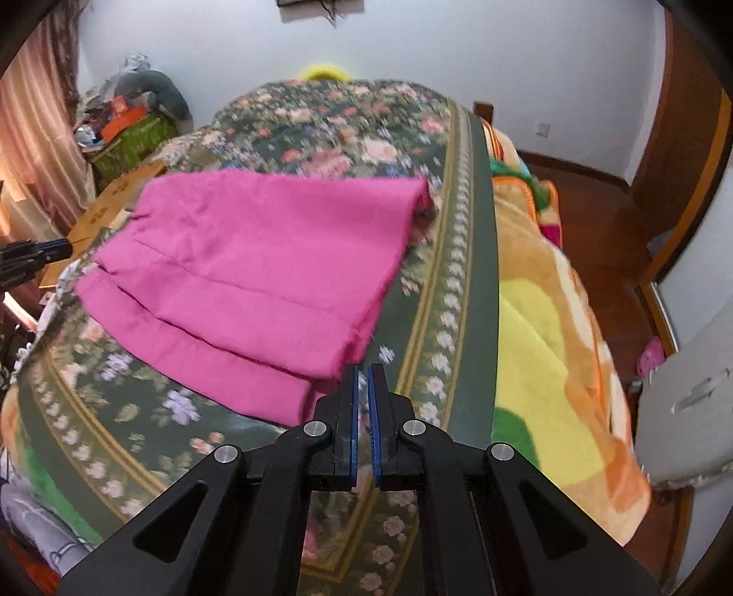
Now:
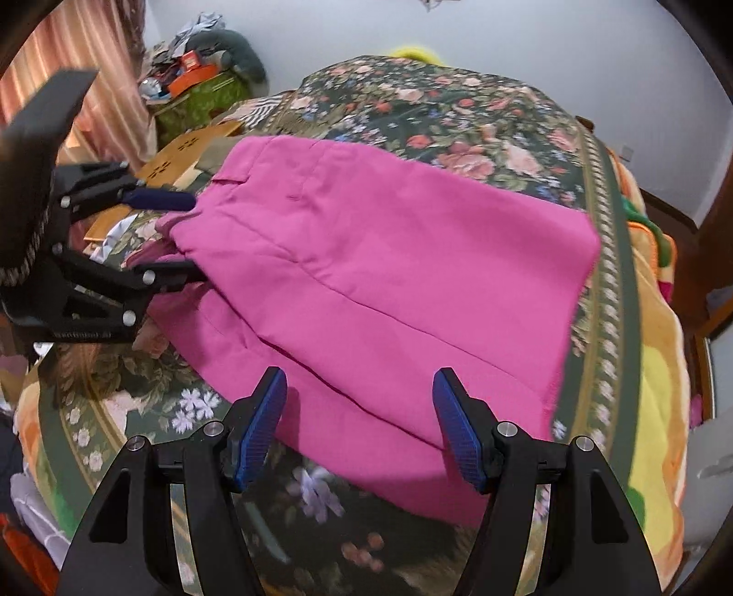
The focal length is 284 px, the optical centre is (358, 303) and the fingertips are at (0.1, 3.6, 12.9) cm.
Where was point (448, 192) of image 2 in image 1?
[292, 191]
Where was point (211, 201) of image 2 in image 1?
[127, 234]
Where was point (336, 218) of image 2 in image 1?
[209, 228]
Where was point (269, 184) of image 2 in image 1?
[165, 213]
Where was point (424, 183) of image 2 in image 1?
[274, 189]
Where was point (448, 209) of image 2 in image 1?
[292, 204]
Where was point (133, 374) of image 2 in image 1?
[80, 353]
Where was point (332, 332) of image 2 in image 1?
[196, 301]
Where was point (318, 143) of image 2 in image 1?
[199, 175]
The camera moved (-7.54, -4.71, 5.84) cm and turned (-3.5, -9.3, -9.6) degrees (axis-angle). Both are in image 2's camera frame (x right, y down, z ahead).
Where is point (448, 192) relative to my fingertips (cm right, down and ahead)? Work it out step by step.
Match in image 1: (292, 191)
Lens distortion: too large to triangulate
Depth by eye ~ 19.5 cm
Right of the camera ~ 6.8 cm
Down from the camera ~ -8.4 cm
Offset = (right, down, depth) - fingertips = (6.8, -8.4, 19.5) - (0.1, 3.6, 12.9) = (6.7, -12.0, 6.6) cm
Would closing now pinch that exact spot? no
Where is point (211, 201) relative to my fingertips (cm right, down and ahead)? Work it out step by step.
Match in image 1: (127, 234)
Lens distortion: too large to triangulate
Depth by eye ~ 20.9 cm
Right of the camera ~ -12.6 cm
Down from the camera ~ -8.8 cm
Offset = (right, down, depth) - fingertips = (-12.6, -8.8, 20.9) - (0.1, 3.6, 12.9) = (-12.7, -12.4, 8.0) cm
Would closing now pinch that exact spot? no
